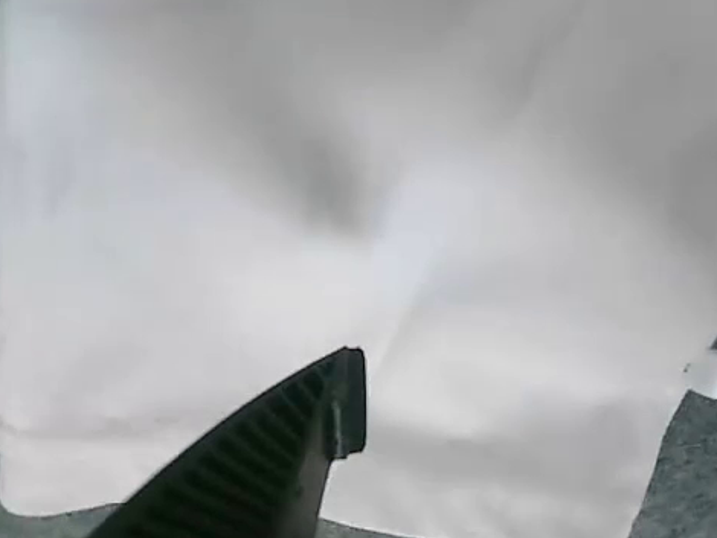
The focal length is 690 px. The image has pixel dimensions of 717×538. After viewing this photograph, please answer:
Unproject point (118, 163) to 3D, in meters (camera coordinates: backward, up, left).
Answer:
(-0.155, 0.023, 0.052)

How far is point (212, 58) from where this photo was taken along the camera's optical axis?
0.143m

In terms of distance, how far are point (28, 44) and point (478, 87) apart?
0.300ft

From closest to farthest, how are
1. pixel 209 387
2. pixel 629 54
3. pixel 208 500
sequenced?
pixel 208 500 < pixel 629 54 < pixel 209 387

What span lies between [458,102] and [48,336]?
0.114 meters

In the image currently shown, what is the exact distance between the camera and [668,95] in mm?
139

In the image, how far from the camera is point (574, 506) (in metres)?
0.192

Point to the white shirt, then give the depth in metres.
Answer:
[366,122], 0.146 metres

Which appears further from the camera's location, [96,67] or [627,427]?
[627,427]

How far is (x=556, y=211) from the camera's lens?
0.499 ft

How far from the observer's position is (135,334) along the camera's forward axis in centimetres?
17.4

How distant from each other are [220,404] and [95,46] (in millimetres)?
91

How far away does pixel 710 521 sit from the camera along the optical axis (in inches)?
7.56

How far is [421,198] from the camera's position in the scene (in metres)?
0.153

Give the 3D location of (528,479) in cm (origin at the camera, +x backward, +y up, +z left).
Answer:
(-18.8, -5.8, -4.7)

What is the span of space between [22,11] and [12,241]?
0.052m

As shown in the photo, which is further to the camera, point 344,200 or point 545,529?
point 545,529

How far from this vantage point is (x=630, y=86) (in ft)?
0.455
